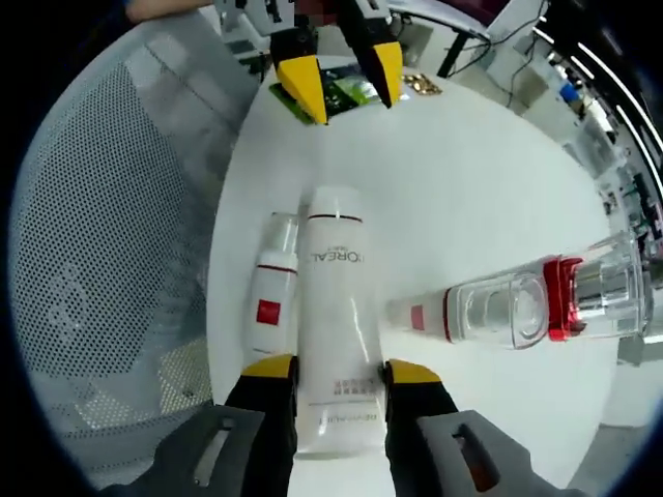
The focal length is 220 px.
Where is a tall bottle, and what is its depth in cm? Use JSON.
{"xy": [342, 390], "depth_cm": 9.5}
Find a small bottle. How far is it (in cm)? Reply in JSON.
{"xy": [267, 330], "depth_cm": 13.0}
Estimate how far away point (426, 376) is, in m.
0.08
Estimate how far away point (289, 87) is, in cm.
9.6
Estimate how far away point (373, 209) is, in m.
0.19
